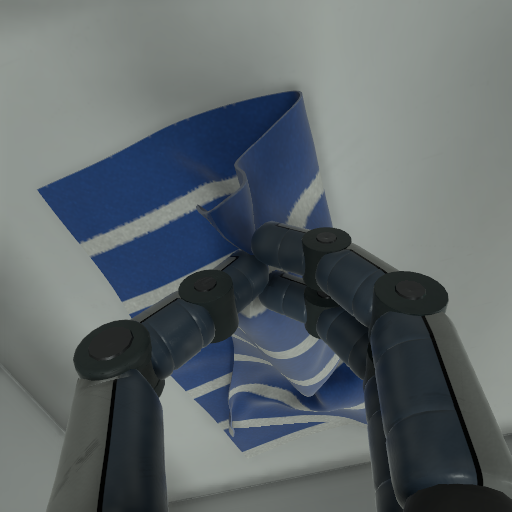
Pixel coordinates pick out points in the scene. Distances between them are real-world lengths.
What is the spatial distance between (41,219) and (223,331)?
179 mm

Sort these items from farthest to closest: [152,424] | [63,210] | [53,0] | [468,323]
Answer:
[468,323]
[63,210]
[53,0]
[152,424]

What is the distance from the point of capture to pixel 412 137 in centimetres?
19.9

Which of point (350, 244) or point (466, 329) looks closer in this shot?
point (350, 244)

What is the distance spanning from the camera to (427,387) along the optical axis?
0.177ft

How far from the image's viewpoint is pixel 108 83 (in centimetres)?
18.2

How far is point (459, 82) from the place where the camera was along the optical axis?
7.30 inches

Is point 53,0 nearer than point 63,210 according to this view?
Yes

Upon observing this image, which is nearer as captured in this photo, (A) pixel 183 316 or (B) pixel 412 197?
(A) pixel 183 316

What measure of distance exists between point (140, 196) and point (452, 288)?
0.737 feet

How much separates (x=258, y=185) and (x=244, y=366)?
0.163 meters

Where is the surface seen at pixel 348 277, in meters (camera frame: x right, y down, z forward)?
(0.022, 0.005, 0.083)

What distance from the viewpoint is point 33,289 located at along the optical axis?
24.3cm

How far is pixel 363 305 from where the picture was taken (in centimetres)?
7.9

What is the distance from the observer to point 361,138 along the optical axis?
7.81 inches

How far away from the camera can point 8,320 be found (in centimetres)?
25.6

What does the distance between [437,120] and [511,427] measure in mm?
313

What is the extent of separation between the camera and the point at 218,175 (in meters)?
0.197

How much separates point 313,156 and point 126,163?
0.107 metres

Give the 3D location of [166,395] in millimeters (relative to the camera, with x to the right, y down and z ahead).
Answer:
(-77, 120, 300)

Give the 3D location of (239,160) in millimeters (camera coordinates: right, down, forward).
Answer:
(-7, -40, 145)

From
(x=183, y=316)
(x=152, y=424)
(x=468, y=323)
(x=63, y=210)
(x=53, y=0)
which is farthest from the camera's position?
(x=468, y=323)

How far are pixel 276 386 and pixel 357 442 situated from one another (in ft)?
0.403
